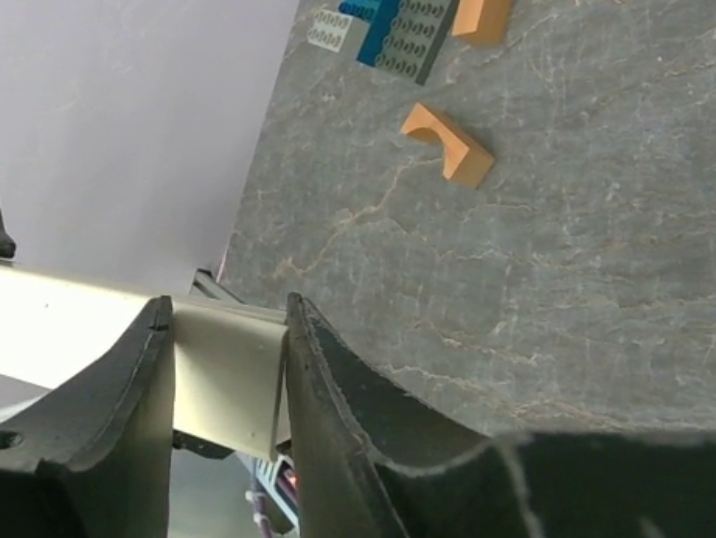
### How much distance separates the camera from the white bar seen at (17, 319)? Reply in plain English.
Close to 163 mm.

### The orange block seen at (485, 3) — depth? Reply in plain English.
468 mm from the camera.

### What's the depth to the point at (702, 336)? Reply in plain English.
Depth: 341 mm.

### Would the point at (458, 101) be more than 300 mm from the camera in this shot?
Yes.

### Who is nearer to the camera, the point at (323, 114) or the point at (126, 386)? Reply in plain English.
The point at (126, 386) is nearer the lens.

